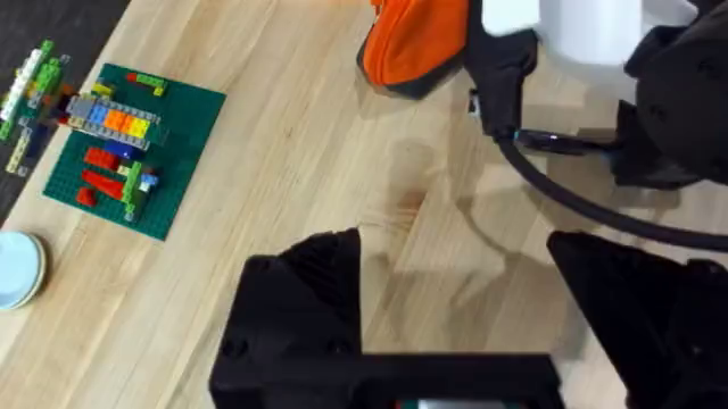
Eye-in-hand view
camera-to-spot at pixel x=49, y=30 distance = 171.7 cm
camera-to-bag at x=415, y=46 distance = 33.8 cm
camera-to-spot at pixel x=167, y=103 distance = 43.8 cm
